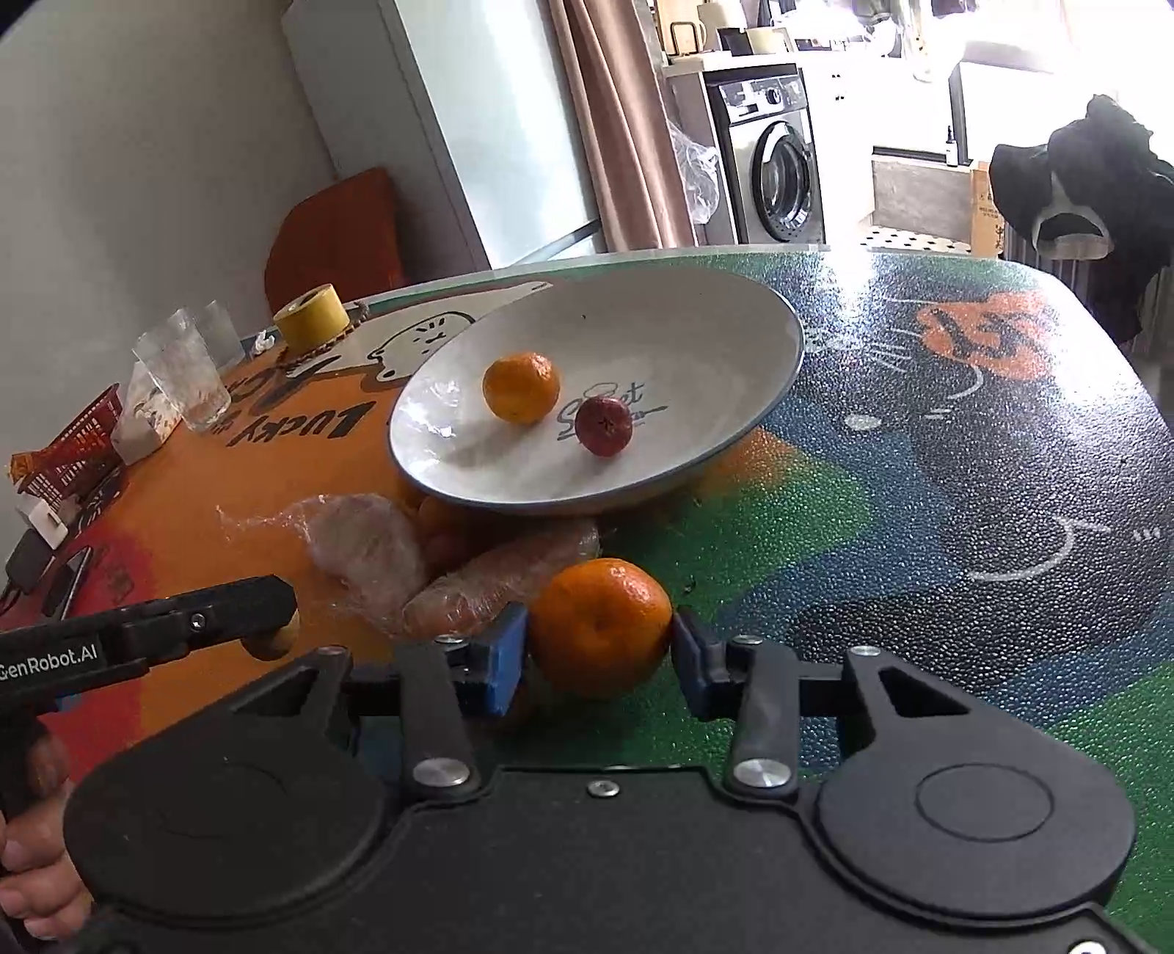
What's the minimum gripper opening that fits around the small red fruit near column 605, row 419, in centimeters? 2.6 centimeters
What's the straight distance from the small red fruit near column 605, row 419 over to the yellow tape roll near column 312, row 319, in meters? 0.446 meters
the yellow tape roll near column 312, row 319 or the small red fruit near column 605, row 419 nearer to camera The small red fruit
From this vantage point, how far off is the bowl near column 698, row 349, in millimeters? 283 millimeters
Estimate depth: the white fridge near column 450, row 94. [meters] 0.795 meters
